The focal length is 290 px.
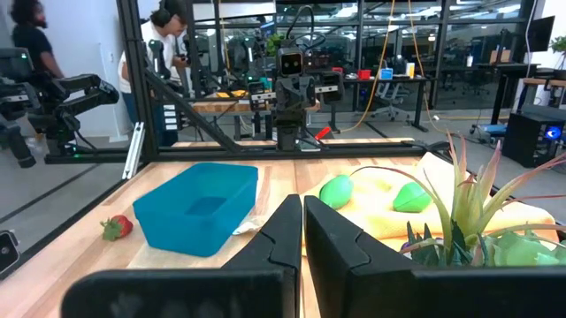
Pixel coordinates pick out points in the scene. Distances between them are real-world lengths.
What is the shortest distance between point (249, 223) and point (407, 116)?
4.92 meters

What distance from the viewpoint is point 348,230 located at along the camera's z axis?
76 millimetres

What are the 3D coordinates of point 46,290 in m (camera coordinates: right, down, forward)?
(-0.273, 0.153, 0.331)

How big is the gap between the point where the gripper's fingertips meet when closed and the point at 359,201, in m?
0.42

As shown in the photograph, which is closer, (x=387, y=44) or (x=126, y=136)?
(x=126, y=136)

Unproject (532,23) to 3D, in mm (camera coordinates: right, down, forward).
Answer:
(2791, -1496, 3181)

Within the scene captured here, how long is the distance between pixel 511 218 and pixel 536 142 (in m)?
3.21

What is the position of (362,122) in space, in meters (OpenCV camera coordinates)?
(1.319, -0.586, 4.740)

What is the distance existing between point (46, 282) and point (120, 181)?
1.032 ft

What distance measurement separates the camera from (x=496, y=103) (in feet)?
12.09

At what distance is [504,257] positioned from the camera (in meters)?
0.13

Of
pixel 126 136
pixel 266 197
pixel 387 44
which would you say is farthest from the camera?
pixel 387 44

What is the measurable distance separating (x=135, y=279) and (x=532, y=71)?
432.6cm

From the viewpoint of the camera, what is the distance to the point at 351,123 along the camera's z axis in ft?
15.18

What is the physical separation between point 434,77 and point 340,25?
5.798 ft

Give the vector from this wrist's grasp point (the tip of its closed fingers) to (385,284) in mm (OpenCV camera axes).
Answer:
(6, 2, -63)

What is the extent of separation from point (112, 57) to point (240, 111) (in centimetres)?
287.4

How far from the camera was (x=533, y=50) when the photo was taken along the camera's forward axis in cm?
318.8

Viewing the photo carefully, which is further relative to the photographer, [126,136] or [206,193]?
[126,136]

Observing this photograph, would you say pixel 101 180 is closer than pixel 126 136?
Yes

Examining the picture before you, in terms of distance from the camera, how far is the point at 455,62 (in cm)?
460.5

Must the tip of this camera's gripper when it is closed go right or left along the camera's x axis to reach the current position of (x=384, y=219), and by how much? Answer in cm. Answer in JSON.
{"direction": "right", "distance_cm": 14.5}

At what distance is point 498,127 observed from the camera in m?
3.59

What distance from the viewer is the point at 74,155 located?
75.9 centimetres

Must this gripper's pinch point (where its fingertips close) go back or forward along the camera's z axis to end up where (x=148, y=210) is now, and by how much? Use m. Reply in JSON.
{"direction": "forward", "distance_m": 0.271}

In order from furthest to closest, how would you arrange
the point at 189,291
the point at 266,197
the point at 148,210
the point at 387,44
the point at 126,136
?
the point at 387,44
the point at 126,136
the point at 266,197
the point at 148,210
the point at 189,291

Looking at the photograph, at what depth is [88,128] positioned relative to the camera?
13.364ft
